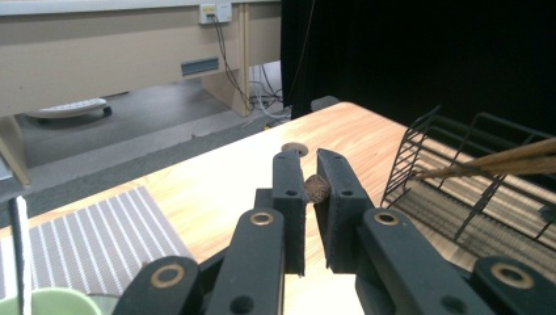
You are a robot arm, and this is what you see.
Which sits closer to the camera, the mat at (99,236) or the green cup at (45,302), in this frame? green cup
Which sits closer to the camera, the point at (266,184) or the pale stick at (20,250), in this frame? pale stick at (20,250)
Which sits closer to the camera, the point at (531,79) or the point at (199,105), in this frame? point at (531,79)
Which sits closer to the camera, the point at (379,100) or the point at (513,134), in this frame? point at (513,134)
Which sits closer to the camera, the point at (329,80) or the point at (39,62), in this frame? point at (39,62)
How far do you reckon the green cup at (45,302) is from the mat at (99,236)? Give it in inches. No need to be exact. 5
